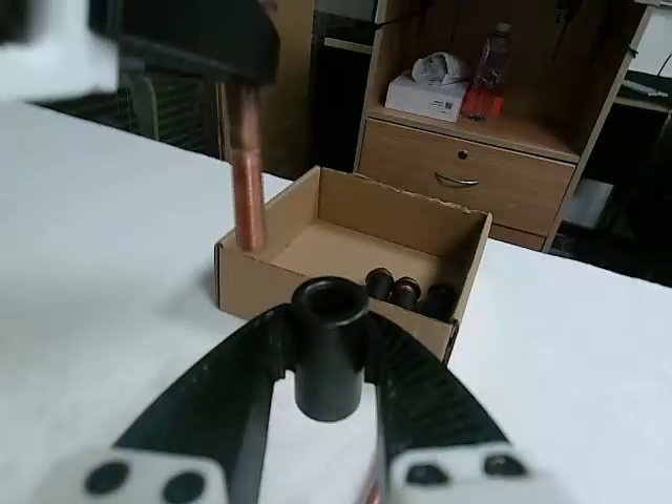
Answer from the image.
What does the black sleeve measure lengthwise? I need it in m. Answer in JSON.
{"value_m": 0.044}
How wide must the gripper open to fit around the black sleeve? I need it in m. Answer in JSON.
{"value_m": 0.018}
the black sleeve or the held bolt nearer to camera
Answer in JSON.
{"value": "black sleeve"}
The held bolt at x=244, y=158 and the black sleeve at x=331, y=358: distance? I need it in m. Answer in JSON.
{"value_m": 0.067}
